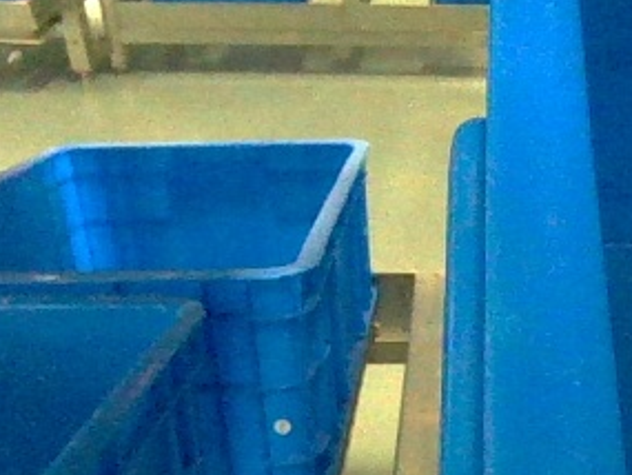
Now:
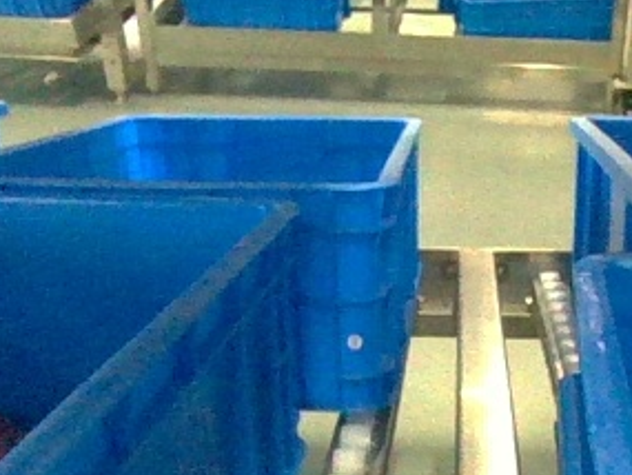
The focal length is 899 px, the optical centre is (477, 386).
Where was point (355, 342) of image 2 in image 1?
[283, 427]
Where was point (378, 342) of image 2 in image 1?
[308, 425]
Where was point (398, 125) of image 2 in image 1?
[344, 149]
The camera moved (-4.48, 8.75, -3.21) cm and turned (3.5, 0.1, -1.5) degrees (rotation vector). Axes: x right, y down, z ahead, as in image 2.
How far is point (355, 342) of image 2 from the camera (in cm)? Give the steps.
In image 1: (283, 427)
Lens distortion: small
Corrected for the turn = (283, 427) rotated by (-3.5, -0.1, 1.5) degrees = (279, 477)
Disparity in y = 477 - 342 = 135 px
Pixels from centre = 477 - 386 = 91 px
Depth = (focal length · move down - pixels from centre · move ahead) / disparity = (899 · 8.75 - 91 · (-3.21)) / 135 = (7866.25 - (-292.11)) / 135 = 8158.36 / 135 = 60.4 cm
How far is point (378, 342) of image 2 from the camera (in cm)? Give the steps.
In image 1: (308, 425)
Lens distortion: small
Corrected for the turn = (308, 425) rotated by (-3.5, -0.1, 1.5) degrees = (304, 476)
Disparity in y = 476 - 342 = 134 px
Pixels from centre = 476 - 386 = 90 px
Depth = (focal length · move down - pixels from centre · move ahead) / disparity = (899 · 8.75 - 90 · (-3.21)) / 134 = (7866.25 - (-288.9)) / 134 = 8155.15 / 134 = 60.9 cm
